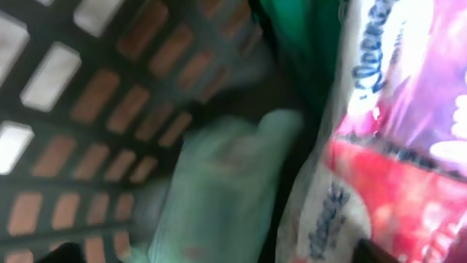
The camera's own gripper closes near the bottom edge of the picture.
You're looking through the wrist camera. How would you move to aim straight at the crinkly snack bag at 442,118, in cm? Right by 5.8 centimetres, up by 4.6 centimetres
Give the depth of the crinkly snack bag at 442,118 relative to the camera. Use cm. Approximately 7.2 centimetres
